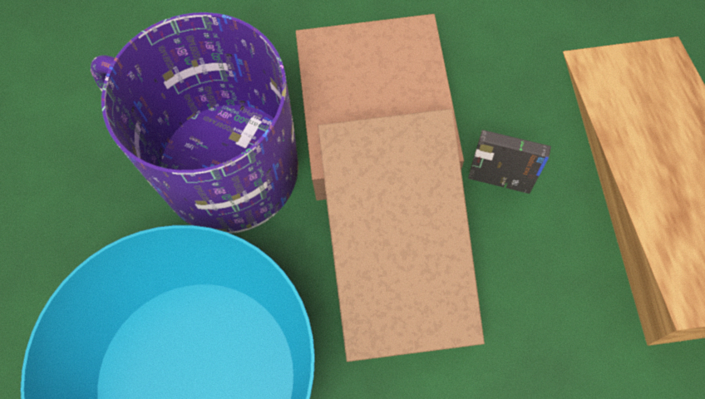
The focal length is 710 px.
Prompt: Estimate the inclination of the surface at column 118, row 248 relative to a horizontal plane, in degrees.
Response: ~84°

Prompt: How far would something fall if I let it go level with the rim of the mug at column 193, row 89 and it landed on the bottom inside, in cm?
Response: ~9.1 cm

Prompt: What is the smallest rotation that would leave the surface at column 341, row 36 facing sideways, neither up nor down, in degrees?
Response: ~90°

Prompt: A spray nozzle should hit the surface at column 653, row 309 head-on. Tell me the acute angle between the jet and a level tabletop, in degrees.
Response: ~0°

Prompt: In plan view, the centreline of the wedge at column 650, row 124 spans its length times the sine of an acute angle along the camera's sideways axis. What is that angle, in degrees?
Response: ~3°

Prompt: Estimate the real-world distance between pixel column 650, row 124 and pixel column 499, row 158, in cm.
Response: ~10.7 cm

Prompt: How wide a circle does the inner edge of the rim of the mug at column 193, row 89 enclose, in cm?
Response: ~9.1 cm

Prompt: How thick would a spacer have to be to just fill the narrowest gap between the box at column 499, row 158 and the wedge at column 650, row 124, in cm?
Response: ~4.2 cm

